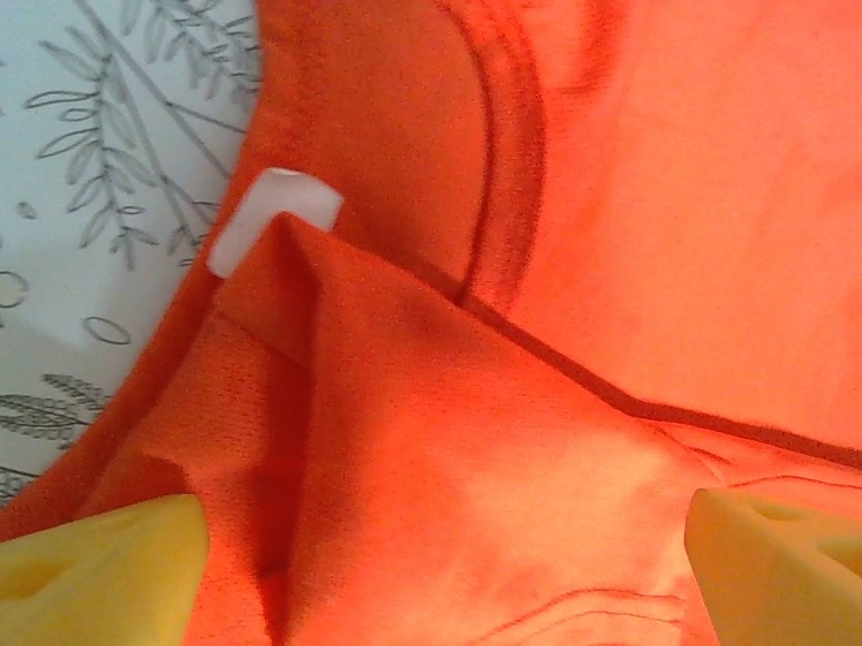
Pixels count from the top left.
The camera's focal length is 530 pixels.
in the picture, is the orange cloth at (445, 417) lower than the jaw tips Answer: No.
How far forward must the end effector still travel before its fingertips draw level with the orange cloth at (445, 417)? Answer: Around 0.028 metres to go.
